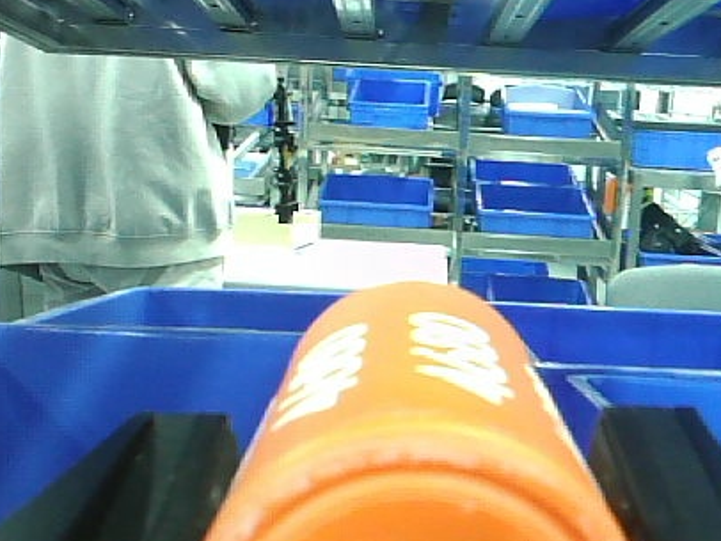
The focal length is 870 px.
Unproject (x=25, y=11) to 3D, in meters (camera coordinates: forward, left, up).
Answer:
(0.839, 0.317, 0.247)

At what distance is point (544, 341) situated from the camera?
1097mm

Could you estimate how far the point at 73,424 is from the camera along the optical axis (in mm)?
673

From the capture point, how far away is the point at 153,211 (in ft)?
4.921

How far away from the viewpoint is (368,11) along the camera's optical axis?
2.702 feet

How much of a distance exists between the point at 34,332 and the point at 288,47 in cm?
42.0

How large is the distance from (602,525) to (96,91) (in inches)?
58.99

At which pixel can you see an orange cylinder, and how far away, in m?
(421, 414), 0.099 m

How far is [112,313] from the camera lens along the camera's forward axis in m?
1.007

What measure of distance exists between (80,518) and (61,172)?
1509mm

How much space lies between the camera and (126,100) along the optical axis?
145.9 centimetres

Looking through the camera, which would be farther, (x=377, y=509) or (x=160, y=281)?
(x=160, y=281)

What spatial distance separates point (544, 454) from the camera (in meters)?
0.093

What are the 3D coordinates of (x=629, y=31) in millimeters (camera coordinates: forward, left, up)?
(857, -269, 240)

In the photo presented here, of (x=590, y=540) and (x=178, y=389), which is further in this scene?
(x=178, y=389)

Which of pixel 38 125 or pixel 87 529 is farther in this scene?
pixel 38 125

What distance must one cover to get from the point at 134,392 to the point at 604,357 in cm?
63.5

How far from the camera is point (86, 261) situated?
60.19 inches
